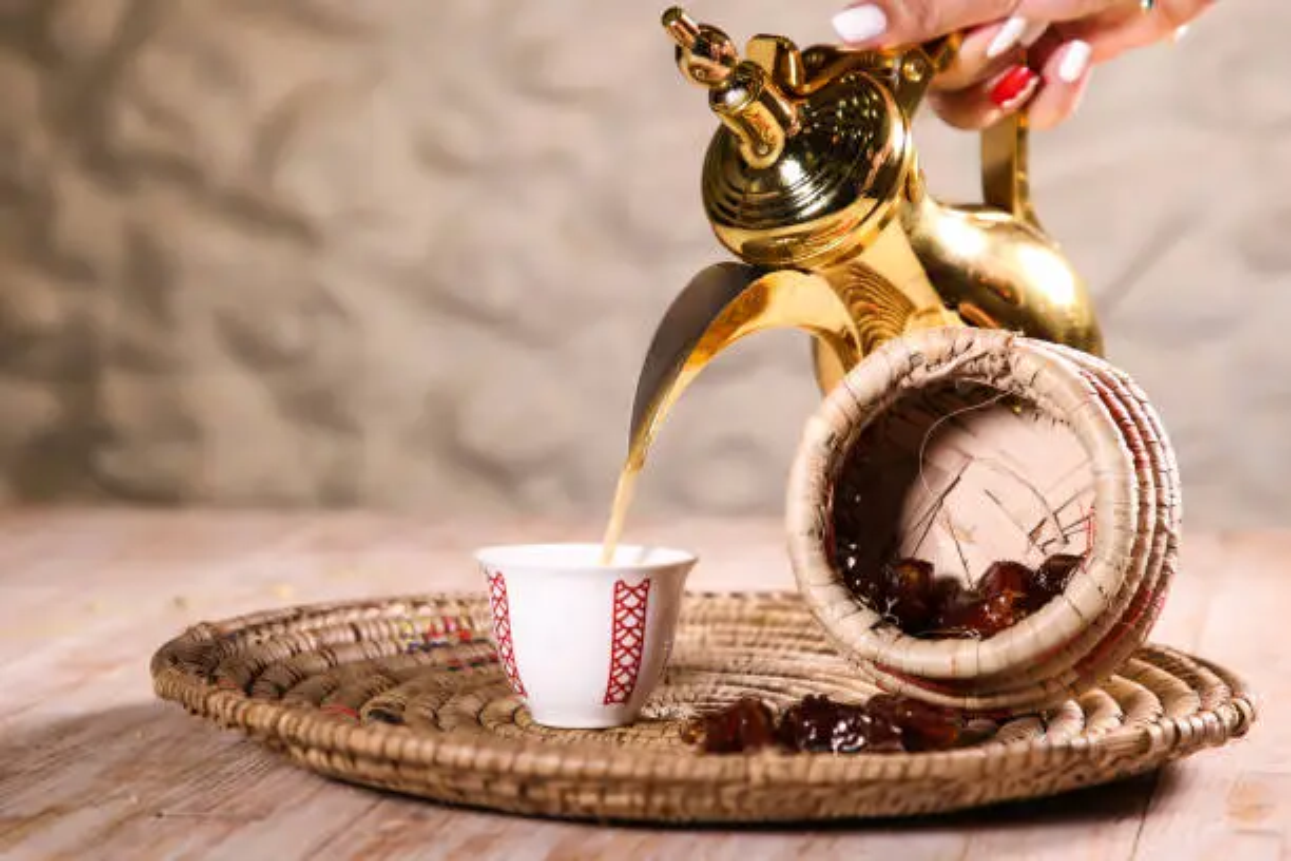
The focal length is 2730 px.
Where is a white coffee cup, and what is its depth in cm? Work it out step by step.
Location: (583, 627)
Opposite edges: (494, 623), (676, 629)
Size in the image = sqrt((676 - 494)**2 + (629 - 623)**2) = 182 px
Real size ~ 5.6 cm
Depth = focal length * real size / size in the image = 2730 * 5.6 / 182 = 84.0 cm
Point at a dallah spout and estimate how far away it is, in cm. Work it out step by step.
Location: (724, 326)
Opposite edges: (638, 383), (827, 283)
Size in the image = sqrt((827 - 638)**2 + (383 - 283)**2) = 214 px
Real size ~ 7.0 cm
Depth = focal length * real size / size in the image = 2730 * 7.0 / 214 = 89.3 cm
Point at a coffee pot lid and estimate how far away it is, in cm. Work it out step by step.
Location: (813, 176)
Opposite edges: (724, 243), (899, 110)
Size in the image = sqrt((899 - 724)**2 + (243 - 110)**2) = 220 px
Real size ~ 7.2 cm
Depth = focal length * real size / size in the image = 2730 * 7.2 / 220 = 89.3 cm
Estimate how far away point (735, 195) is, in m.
0.908
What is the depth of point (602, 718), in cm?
85.5
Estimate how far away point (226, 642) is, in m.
0.901
